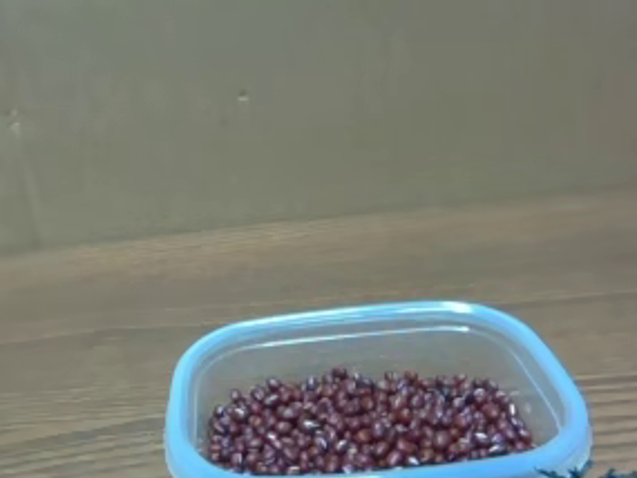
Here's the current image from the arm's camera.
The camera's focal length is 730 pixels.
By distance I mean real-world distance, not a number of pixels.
### If I drew a straight line from pixel 56,282 to pixel 488,59, how long would it be? Tell me briefly.
Looks like 384 millimeters.

### If I drew a straight line from pixel 253,445 to pixel 54,190, how long would it be? Tell me briefly.
Looks like 375 millimeters.

### If I drew a straight line from pixel 132,407 to pixel 394,74, how long would it be? Tell me briefly.
Looks like 342 millimeters.

### How much more distant than pixel 253,445 is pixel 394,74? Answer in a sentence.
I'd say 294 millimeters.

